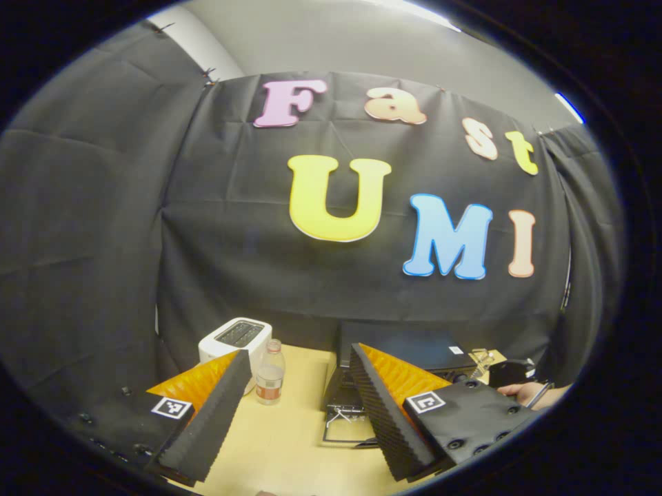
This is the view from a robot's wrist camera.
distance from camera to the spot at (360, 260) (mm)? Approx. 730 millimeters
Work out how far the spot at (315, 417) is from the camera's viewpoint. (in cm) Approx. 38.2 centimeters
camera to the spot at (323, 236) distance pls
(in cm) Approx. 72.0 centimeters
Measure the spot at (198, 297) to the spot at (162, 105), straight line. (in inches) Approx. 36.2 inches
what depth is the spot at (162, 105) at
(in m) Approx. 0.492 meters
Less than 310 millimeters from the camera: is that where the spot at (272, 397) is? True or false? False
